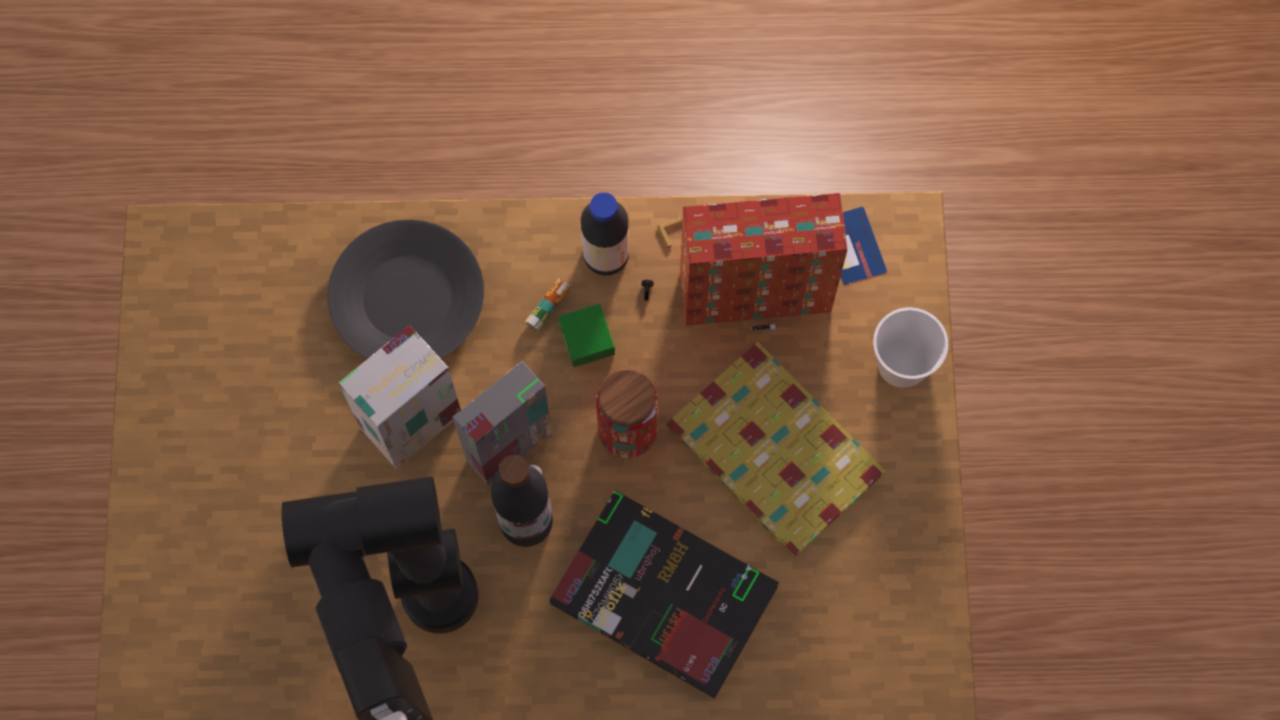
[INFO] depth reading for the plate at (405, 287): 2.4 metres
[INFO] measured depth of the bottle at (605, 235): 2.3 metres
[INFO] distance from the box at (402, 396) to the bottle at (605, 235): 0.3 metres
